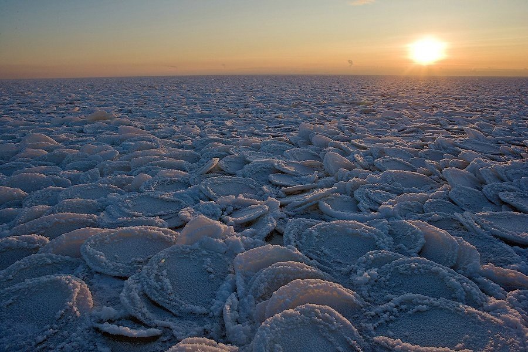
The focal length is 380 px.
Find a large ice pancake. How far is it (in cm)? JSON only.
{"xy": [422, 282], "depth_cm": 192.5}
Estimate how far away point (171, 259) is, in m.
2.051
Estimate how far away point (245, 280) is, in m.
1.905
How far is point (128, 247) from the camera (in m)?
2.164
